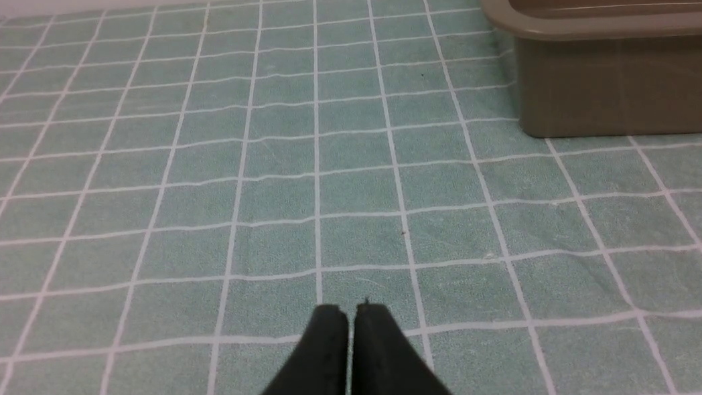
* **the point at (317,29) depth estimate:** 0.503 meters.
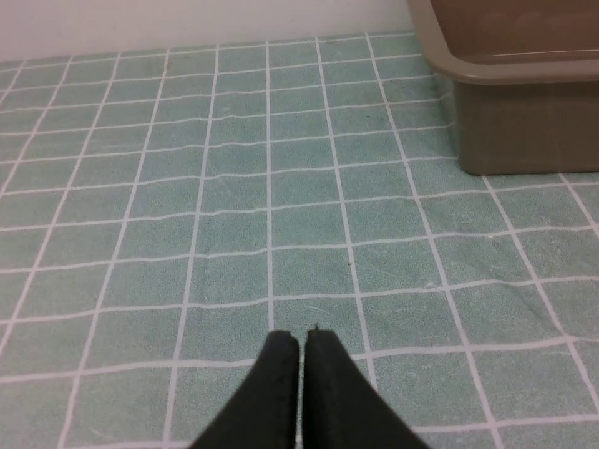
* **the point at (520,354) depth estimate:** 0.273 meters.
